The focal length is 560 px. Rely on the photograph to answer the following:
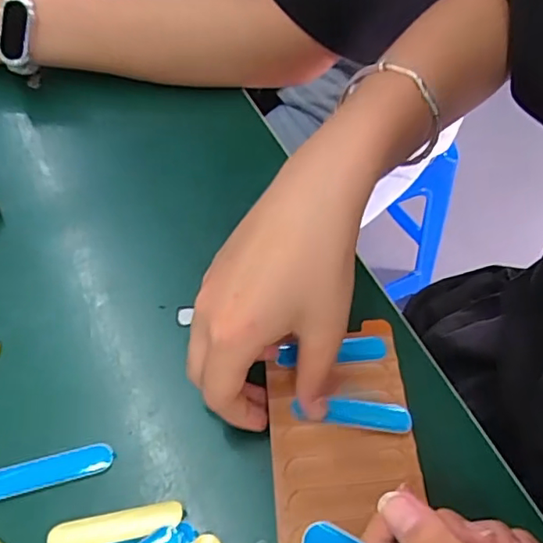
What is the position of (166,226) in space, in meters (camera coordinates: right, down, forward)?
(-0.072, -0.032, 0.395)

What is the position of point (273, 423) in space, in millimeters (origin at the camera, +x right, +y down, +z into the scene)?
(1, 80, 302)

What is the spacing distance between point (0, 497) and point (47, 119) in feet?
0.922

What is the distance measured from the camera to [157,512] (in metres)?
0.291

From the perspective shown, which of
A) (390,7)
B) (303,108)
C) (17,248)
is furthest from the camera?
(303,108)

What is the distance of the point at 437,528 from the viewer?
202 mm

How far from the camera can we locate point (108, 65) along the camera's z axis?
0.439m

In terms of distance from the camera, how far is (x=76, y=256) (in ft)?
1.241

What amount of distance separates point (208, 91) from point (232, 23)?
58 millimetres

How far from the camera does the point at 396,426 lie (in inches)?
11.66

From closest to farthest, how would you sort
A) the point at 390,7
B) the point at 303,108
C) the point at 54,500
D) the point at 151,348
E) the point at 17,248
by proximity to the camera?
1. the point at 54,500
2. the point at 151,348
3. the point at 17,248
4. the point at 390,7
5. the point at 303,108

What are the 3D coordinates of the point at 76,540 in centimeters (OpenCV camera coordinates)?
(-9.3, 13.0, 28.3)

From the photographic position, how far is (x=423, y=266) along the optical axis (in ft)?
3.370

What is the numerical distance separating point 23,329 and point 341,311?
0.198 meters

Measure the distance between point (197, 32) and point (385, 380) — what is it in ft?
0.950

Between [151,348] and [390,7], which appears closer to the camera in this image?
[151,348]

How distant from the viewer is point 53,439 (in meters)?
0.309

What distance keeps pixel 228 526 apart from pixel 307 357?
0.096 meters

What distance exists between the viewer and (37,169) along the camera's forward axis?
16.20 inches

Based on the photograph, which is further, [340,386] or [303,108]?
[303,108]

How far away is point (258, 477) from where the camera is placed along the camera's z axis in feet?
0.993

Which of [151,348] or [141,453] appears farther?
[151,348]

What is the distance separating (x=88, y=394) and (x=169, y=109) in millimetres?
236
